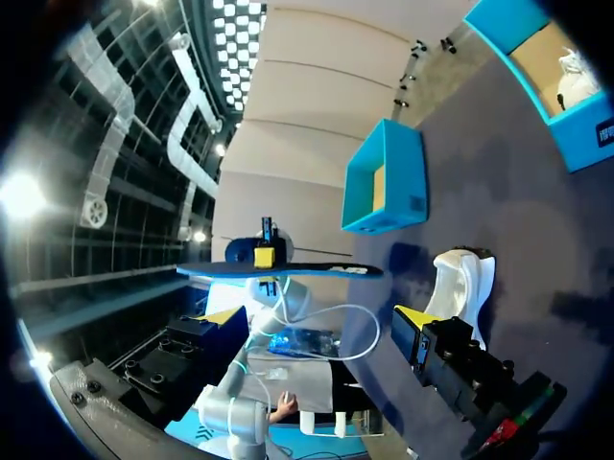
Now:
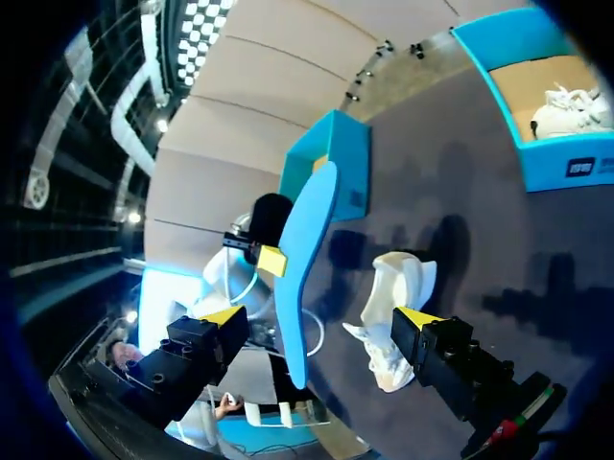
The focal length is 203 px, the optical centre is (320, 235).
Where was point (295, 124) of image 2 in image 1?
[352, 137]
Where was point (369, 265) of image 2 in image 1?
[431, 265]
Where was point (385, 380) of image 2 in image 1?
hidden
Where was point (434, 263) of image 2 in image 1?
[492, 259]
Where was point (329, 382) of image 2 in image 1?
[388, 389]
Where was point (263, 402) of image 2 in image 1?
[319, 410]
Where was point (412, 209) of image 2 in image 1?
[468, 208]
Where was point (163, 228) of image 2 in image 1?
hidden
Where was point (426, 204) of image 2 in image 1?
[480, 201]
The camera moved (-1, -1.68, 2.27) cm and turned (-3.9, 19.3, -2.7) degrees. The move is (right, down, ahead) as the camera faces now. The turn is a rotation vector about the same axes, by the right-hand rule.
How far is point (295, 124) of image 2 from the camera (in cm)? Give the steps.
Same point in image 1: (352, 137)
Lens distortion: too large to triangulate
Depth by eye ≈ 215.0 cm
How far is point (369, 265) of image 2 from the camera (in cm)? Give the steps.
Same point in image 1: (431, 265)
Lens distortion: too large to triangulate
Depth by eye ≈ 49.7 cm
